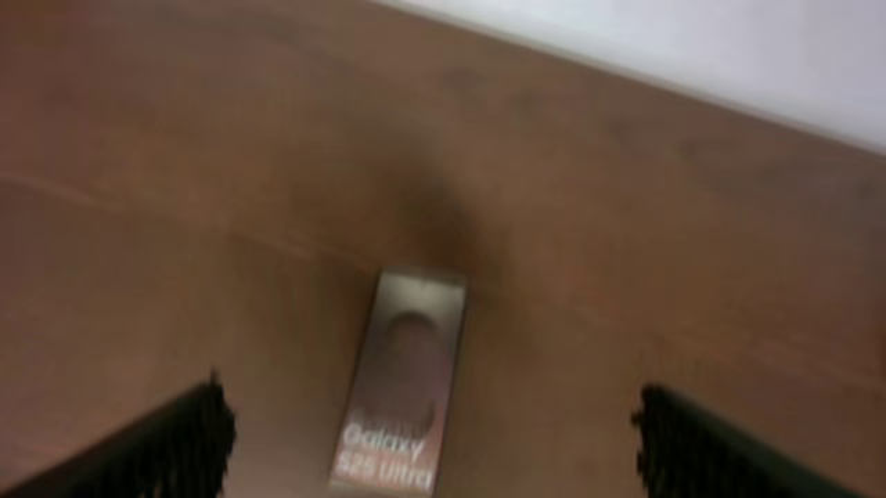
How far must you still advance to be level with the phone at pixel (403, 381) (millimetres)? Answer in JSON.
Answer:
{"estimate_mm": 197}
sideways offset the phone at pixel (403, 381) vs gripper
Answer in millimetres. Answer in JSON. Positive means left.
Answer:
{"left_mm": 33}
